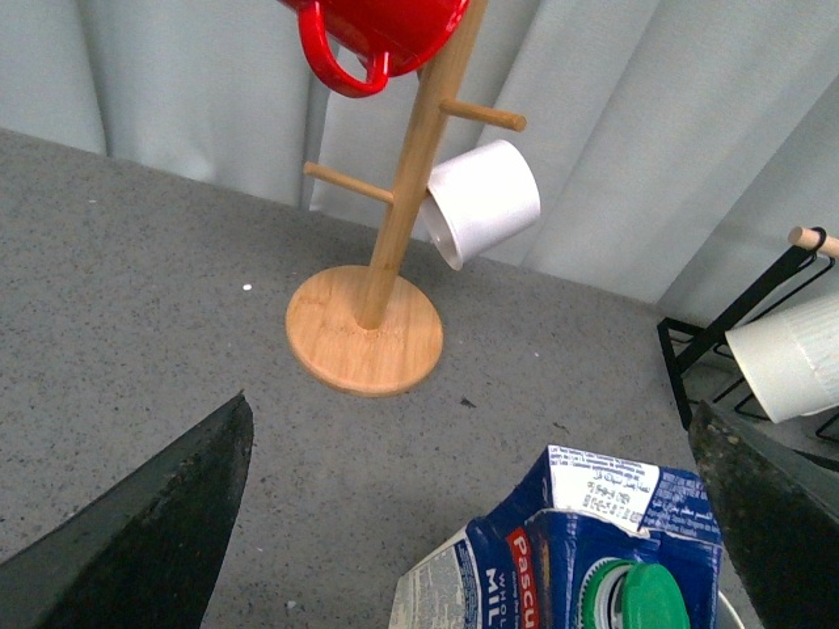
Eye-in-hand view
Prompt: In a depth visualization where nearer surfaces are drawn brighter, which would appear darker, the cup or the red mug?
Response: The cup

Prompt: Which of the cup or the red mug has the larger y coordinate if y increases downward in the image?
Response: The cup

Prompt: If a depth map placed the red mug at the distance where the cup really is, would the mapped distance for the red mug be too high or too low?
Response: Too high

